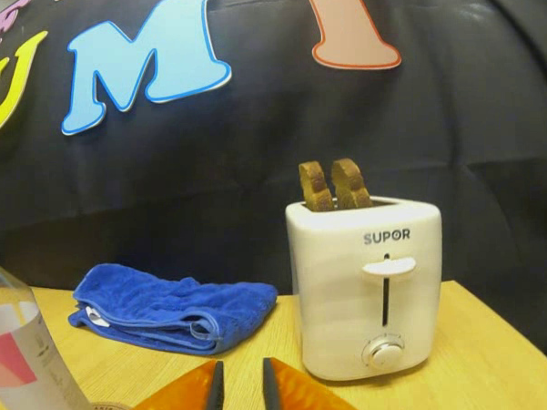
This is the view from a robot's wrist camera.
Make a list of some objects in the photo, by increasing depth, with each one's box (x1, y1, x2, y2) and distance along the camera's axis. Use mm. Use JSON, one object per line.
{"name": "white toaster", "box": [285, 197, 442, 380], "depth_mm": 191}
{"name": "toast slice", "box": [330, 159, 372, 210], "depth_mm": 271}
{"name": "toast slice", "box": [299, 161, 334, 212], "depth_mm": 272}
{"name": "blue towel", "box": [69, 264, 277, 355], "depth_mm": 401}

